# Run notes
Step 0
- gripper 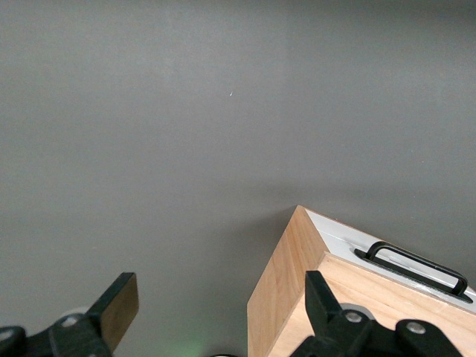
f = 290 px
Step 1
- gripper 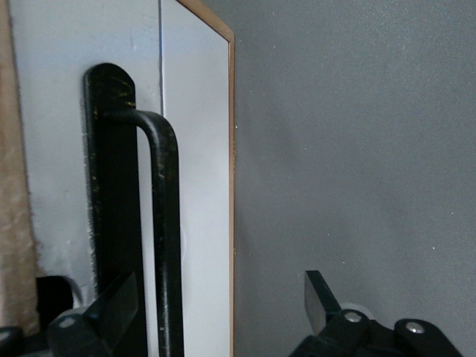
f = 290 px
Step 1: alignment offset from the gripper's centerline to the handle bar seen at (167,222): Left 2.1 cm and up 4.7 cm.
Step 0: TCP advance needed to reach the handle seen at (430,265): 26.9 cm.
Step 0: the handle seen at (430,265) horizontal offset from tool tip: Right 30.2 cm.
